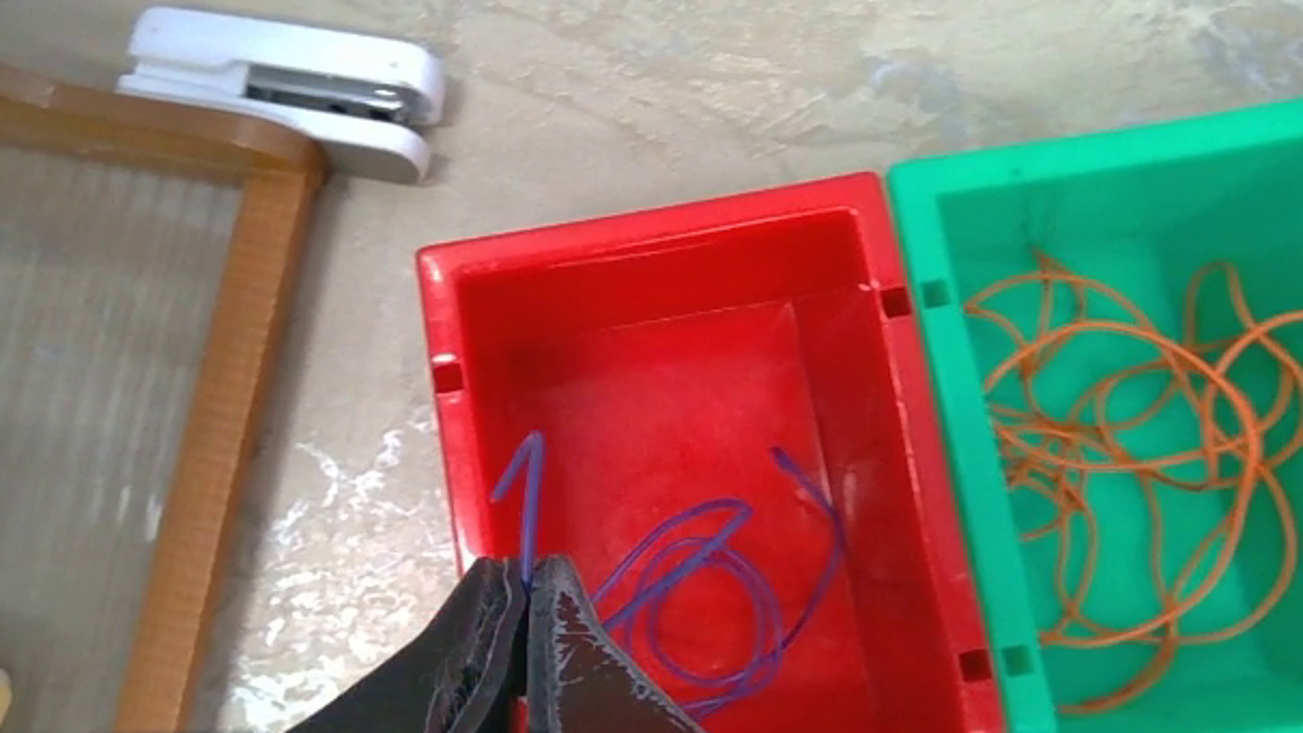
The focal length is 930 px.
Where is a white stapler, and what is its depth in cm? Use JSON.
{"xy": [345, 84], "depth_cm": 29.8}
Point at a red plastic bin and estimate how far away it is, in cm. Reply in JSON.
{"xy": [686, 336], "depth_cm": 30.4}
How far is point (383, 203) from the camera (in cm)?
31.8
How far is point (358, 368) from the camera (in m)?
0.310
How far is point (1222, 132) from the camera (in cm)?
23.0
